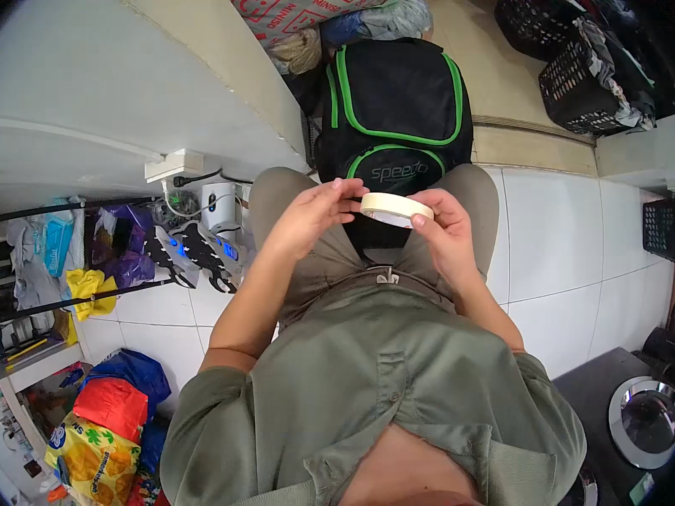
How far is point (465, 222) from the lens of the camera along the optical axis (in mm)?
267

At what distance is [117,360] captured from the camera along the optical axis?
867 mm

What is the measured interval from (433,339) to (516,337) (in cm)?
19.5

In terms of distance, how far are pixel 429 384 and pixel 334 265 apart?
288 mm

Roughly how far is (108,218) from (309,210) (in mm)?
788

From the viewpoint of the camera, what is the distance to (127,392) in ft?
2.219

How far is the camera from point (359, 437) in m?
0.145

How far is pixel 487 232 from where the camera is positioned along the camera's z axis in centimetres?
41.5

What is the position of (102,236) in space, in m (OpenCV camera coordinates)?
(-0.852, -0.069, 0.656)

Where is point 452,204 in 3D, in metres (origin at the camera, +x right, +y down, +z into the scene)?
(0.126, -0.054, 0.262)

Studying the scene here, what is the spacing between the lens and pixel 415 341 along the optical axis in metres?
0.238

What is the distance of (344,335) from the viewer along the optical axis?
9.77 inches

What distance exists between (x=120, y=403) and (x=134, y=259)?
60.5 cm

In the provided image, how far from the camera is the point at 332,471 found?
0.408 feet

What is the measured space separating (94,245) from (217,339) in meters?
0.727

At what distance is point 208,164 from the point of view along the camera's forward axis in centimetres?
56.9

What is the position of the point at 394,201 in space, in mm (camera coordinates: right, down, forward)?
(61, -55, 270)

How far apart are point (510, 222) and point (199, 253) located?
37.17 inches
